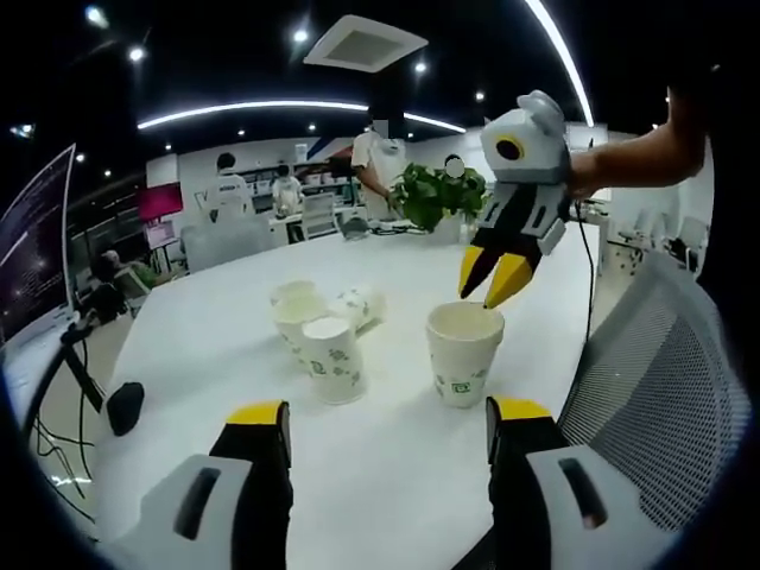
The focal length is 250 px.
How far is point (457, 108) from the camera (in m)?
4.20
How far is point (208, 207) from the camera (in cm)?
180.0
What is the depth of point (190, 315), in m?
0.48
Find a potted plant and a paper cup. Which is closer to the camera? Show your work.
Potted plant: pixel (429, 196), depth ~ 78.4 cm
Paper cup: pixel (330, 349), depth ~ 23.3 cm
Comparison: 23.3 < 78.4
Closer: paper cup
